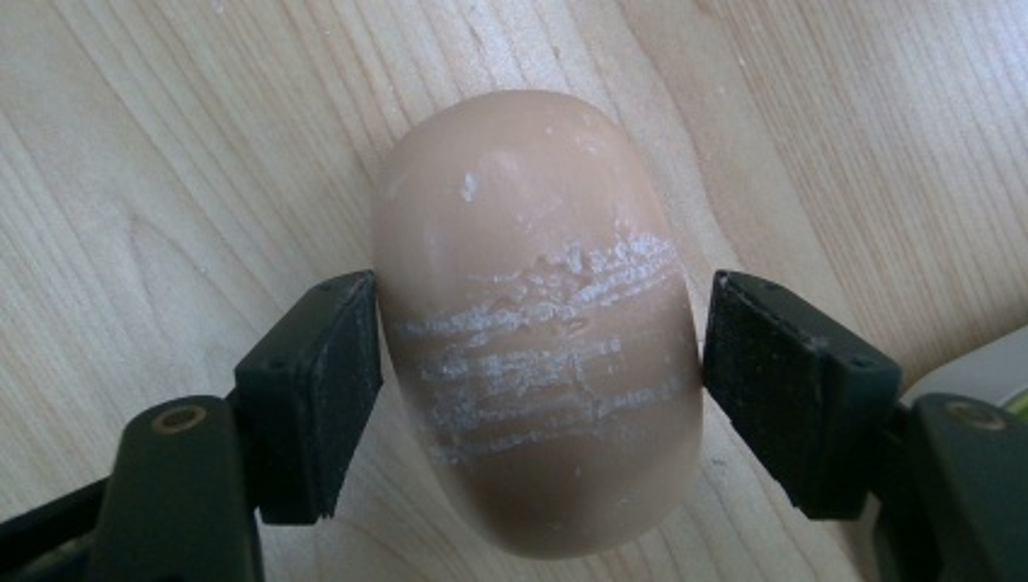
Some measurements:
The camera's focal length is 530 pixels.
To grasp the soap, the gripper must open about 0.049 m.
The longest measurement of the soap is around 0.075 m.
